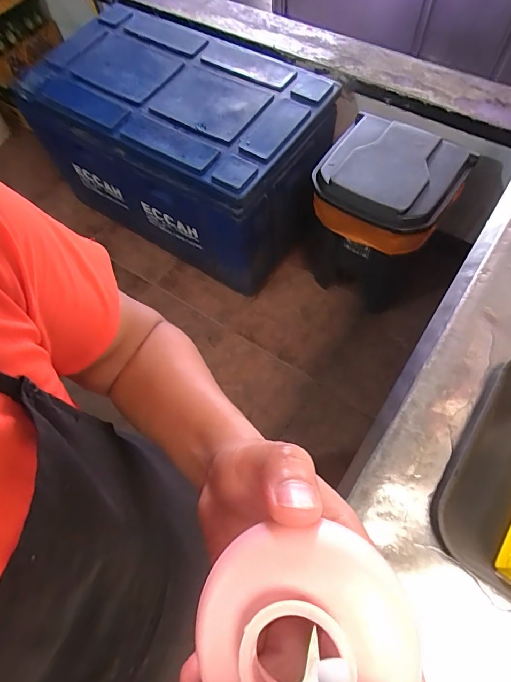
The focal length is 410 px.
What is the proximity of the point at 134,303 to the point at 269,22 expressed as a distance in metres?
1.395

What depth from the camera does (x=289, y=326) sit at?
1464 mm

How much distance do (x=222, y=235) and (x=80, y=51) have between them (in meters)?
0.865

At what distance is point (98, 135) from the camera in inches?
50.05

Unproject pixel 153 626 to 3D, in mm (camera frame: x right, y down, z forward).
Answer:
(-81, 227, 325)

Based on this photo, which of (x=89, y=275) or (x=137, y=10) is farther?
(x=137, y=10)

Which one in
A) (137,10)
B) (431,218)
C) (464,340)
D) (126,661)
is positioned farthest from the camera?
(137,10)

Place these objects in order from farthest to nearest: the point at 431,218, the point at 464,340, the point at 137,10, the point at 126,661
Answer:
the point at 137,10 → the point at 431,218 → the point at 464,340 → the point at 126,661

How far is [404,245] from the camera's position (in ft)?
3.855

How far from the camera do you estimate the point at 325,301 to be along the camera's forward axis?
1559 mm

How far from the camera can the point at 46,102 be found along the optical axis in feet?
4.288

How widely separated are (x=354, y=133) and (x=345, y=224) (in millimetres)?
307

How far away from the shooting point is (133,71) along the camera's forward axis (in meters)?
1.331

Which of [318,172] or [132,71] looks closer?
[318,172]

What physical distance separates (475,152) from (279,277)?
764 mm

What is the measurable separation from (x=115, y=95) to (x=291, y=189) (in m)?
0.650

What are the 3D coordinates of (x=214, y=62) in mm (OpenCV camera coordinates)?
(-131, -897, 1305)

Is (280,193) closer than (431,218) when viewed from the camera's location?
No

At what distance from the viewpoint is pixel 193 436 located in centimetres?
29.1

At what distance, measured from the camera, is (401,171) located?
1.163 meters

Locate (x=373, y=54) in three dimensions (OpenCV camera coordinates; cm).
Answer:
(36.8, -89.4, 126.3)

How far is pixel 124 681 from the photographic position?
301 millimetres

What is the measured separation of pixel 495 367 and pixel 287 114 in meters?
0.967
